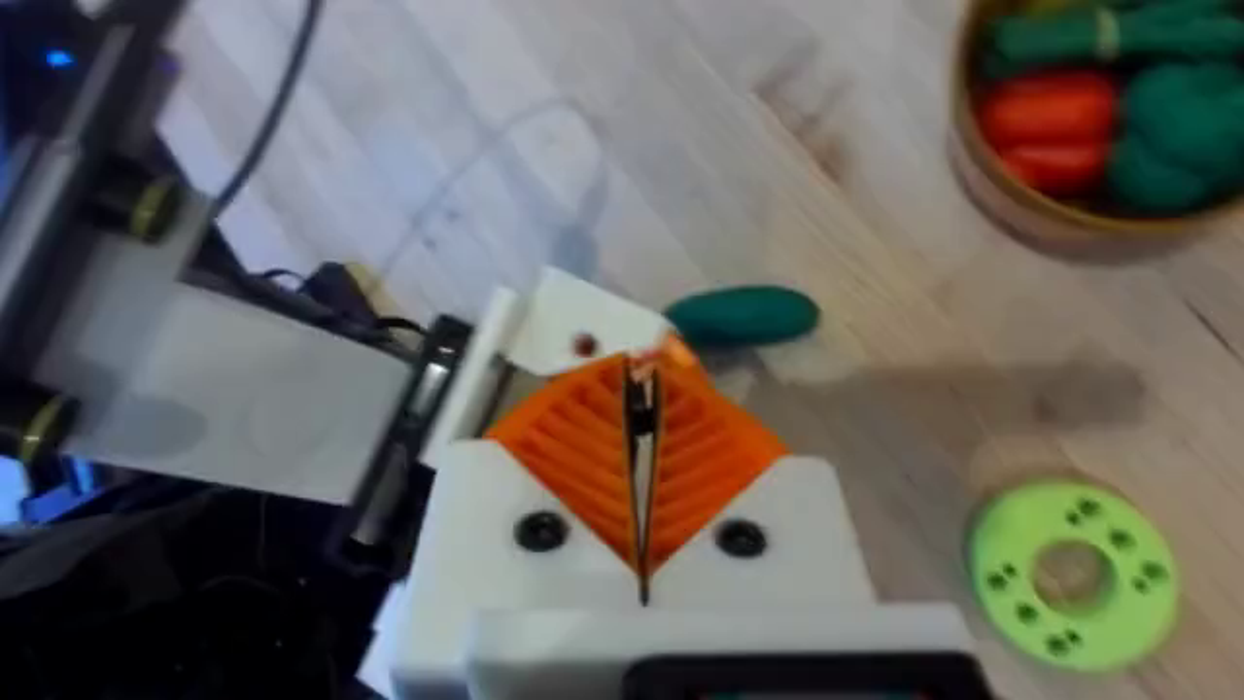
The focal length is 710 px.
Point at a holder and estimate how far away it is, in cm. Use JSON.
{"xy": [564, 333], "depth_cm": 26.3}
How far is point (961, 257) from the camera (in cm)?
38.6
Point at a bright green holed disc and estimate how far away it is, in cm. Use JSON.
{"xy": [1070, 570], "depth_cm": 36.1}
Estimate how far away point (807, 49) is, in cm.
41.6
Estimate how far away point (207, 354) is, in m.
0.214
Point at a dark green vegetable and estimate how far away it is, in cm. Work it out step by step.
Position in the image: (745, 317)
Edges: (737, 287), (747, 346)
Span in pixels = √((747 - 737)² + (346 - 287)²) = 60 px
True span ≈ 3.3 cm
Distance = focal length × true span / span in pixels = 710 × 3.3 / 60 = 39.0 cm
